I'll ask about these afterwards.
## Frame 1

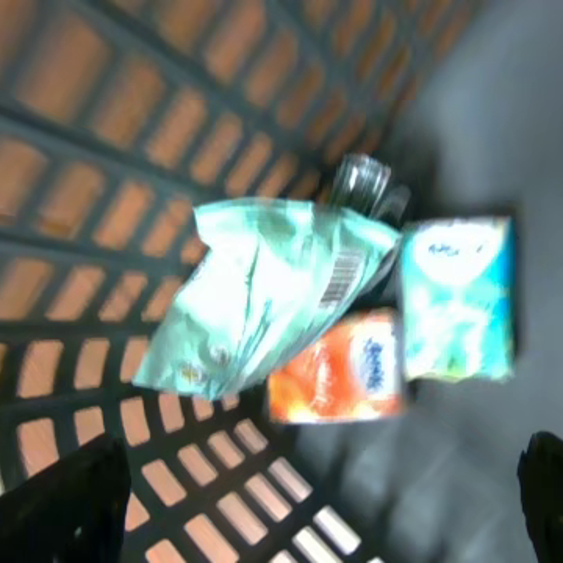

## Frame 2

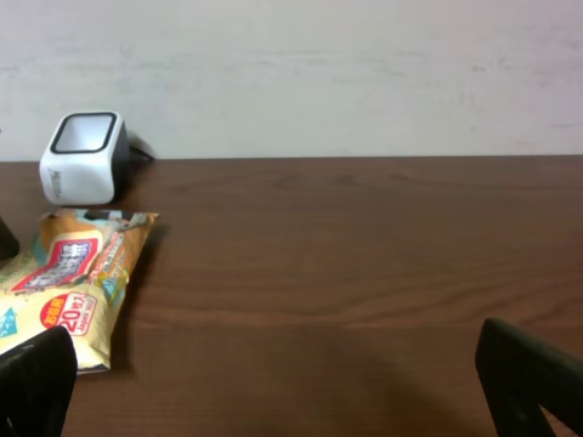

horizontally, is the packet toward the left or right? left
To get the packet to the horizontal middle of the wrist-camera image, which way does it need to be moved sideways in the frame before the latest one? left
